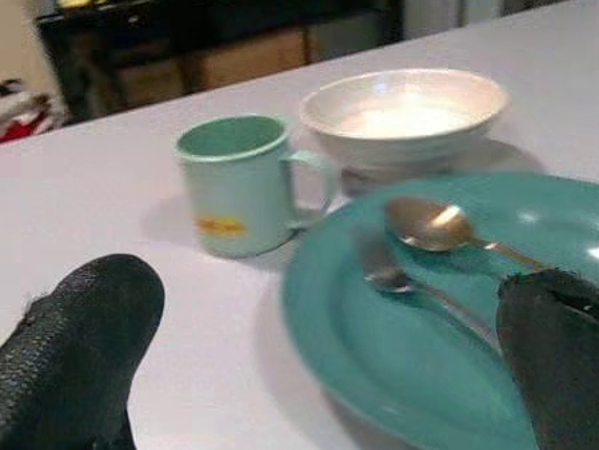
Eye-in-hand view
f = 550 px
> how far is it pixel (339,156) to pixel (255,152)
[centimeters]
Around 9.2 centimetres.
> Pixel (446,211) — depth? [centimeters]
Around 33.7 centimetres.
> 80 centimetres: is pixel (339,156) farther than that from the camera? Reply YES or NO.
NO.
> How far does pixel (552,299) sit from pixel (251,179)? [centimeters]
Around 26.2 centimetres.
